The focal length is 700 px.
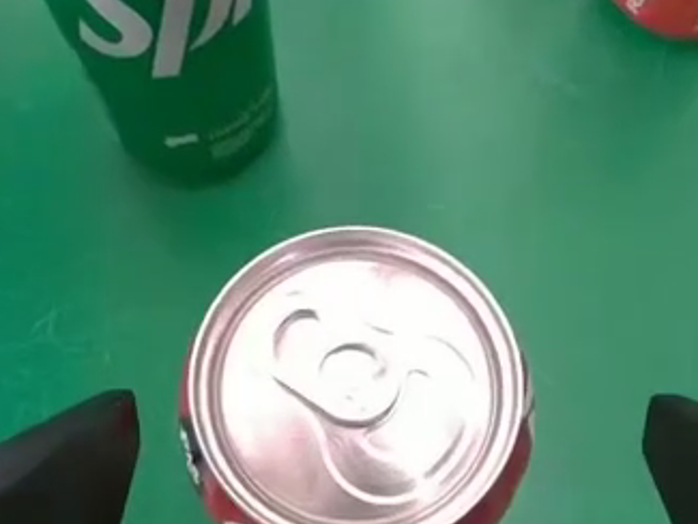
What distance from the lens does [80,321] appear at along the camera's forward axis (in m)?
0.243

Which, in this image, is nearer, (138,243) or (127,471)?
(127,471)

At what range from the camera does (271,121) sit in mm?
263

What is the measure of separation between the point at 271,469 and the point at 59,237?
184 millimetres

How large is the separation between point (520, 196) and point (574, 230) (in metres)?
0.023

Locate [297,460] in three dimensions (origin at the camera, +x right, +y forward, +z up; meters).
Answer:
(-0.008, 0.105, -0.031)

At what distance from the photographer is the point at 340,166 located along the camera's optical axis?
0.879 feet

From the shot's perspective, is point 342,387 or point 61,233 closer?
point 342,387

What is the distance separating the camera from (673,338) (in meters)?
0.240

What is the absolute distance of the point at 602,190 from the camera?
264 millimetres

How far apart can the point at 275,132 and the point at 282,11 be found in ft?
0.197

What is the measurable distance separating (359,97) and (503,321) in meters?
0.184

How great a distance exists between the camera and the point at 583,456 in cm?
22.4

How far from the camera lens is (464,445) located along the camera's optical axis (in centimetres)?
10.7

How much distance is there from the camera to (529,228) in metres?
0.257

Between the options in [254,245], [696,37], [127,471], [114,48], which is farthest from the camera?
[696,37]

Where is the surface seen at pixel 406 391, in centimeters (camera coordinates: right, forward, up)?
(0.9, 10.9, -2.1)
